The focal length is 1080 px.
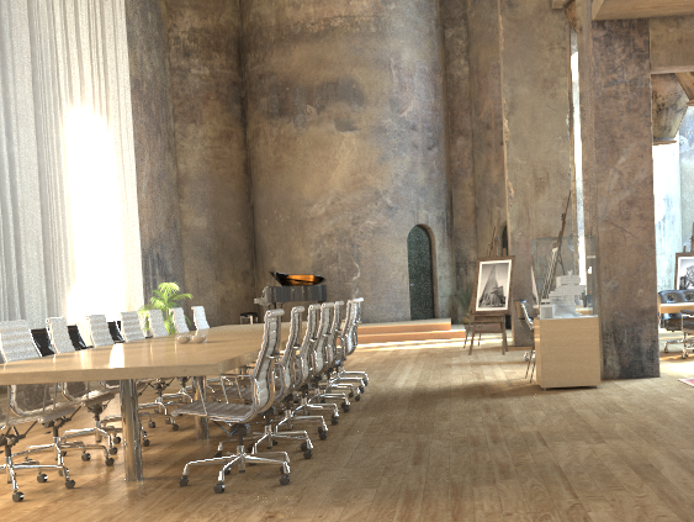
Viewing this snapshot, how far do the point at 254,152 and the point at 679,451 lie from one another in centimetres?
2118

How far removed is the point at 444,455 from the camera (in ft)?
23.0

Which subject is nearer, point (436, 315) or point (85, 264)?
point (85, 264)

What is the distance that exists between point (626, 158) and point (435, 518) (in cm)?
749

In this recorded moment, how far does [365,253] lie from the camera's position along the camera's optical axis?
2546 cm

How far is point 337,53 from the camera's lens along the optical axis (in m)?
25.6

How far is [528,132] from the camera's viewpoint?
18.7m

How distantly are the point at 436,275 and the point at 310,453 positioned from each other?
19.3 m

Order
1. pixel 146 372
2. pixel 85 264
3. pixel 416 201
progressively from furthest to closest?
pixel 416 201 → pixel 85 264 → pixel 146 372

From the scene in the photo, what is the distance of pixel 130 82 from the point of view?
22.8 m

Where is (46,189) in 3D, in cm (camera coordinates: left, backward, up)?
(460, -1706, 107)

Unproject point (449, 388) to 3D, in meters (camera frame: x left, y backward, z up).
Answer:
(-1.12, -11.71, -1.38)

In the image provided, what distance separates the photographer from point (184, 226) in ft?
85.8

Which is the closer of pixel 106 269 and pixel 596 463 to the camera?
pixel 596 463

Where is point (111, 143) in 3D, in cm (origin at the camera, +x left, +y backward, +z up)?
(433, -2058, 213)

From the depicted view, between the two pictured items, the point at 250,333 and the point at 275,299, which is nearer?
the point at 250,333

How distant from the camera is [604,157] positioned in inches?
462

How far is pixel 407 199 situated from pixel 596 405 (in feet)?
54.8

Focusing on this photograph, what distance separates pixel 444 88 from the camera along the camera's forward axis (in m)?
27.1

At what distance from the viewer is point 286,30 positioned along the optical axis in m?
26.0

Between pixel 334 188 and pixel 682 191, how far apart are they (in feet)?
28.3

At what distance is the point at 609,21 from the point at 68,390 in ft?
23.2

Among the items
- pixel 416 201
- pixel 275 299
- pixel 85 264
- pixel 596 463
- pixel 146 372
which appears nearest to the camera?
pixel 146 372
